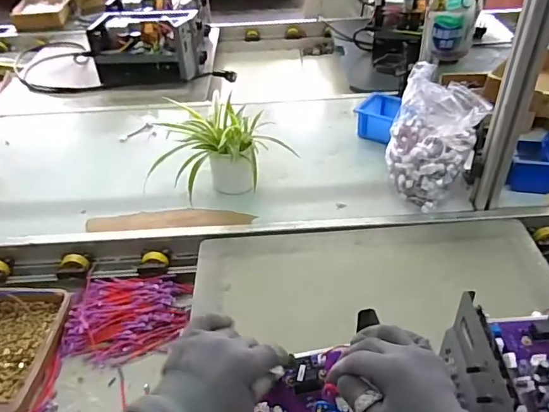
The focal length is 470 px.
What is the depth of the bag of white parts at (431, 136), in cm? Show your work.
Endpoints: (458, 83), (412, 204)
Physical size ≈ 24.4 cm
Size in the image = √((458 - 412)² + (204 - 83)²) = 129 px
Depth = focal length × physical size / size in the image = 470 × 24.4 / 129 = 88.9 cm
